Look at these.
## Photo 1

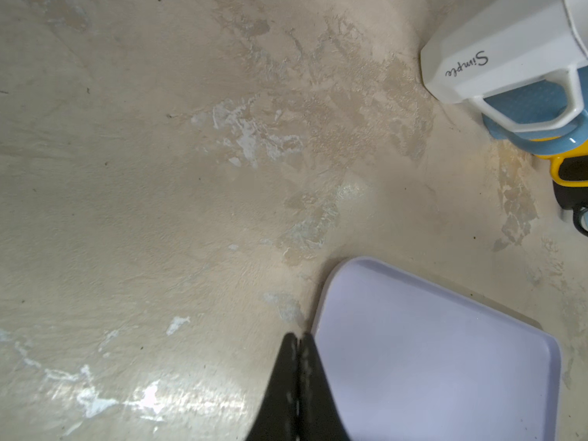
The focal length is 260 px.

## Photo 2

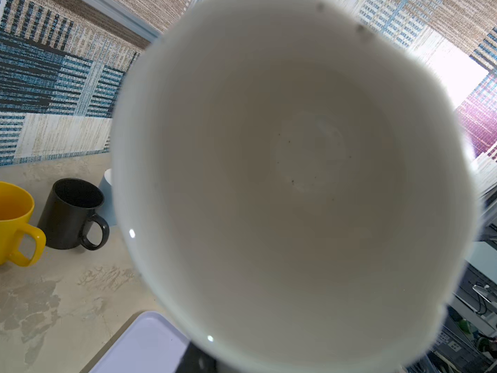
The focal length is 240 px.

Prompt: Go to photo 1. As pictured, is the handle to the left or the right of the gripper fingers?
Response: Right.

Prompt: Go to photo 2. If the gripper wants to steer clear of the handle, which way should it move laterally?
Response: Right.

